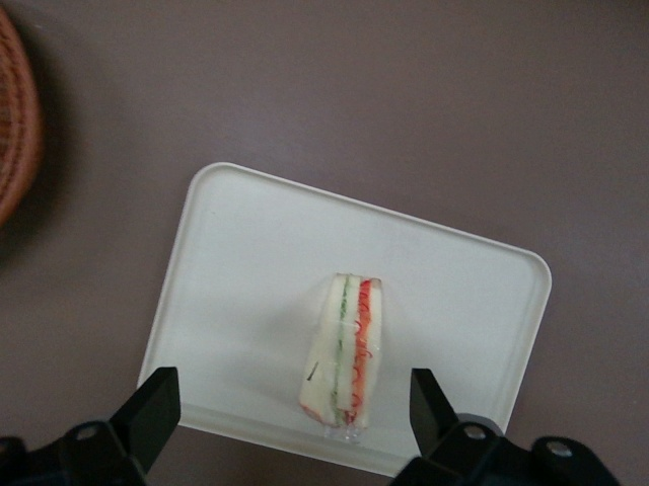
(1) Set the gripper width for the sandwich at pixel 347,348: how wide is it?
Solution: Looks like 0.068 m.
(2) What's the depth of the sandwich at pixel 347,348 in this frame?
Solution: I'd say 0.345 m.
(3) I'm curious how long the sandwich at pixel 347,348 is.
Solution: My estimate is 0.142 m.
